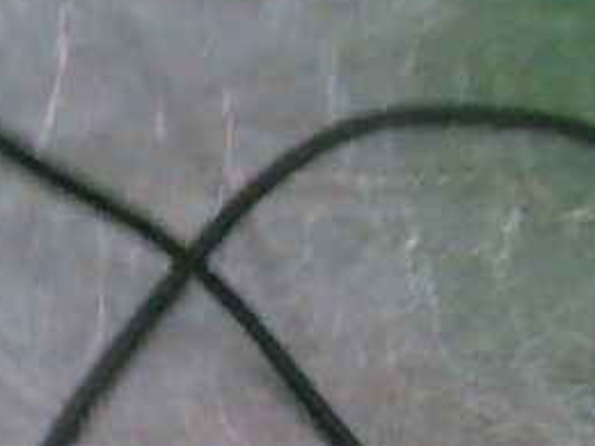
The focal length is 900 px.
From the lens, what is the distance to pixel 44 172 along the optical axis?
0.15 metres

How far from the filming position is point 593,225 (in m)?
0.16

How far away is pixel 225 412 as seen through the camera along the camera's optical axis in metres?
0.14

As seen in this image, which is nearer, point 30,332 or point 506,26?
point 30,332

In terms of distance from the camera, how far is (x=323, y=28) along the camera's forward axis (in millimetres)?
168

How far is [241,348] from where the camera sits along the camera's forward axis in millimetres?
142

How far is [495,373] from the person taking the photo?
0.474 ft

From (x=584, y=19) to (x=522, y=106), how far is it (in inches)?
1.00

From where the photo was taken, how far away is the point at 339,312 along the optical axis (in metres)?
0.15

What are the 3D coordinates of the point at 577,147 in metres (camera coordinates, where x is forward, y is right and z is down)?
(0.164, 0.052, -0.014)

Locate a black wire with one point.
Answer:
(188,266)

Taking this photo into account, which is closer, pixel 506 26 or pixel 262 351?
pixel 262 351

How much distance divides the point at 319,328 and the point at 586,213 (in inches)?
2.14

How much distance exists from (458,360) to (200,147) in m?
0.06

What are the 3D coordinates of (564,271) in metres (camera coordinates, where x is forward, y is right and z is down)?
(0.154, 0.047, 0.008)

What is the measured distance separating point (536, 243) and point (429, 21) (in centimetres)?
4.7

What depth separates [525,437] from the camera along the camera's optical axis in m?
0.14

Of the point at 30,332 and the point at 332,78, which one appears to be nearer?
the point at 30,332
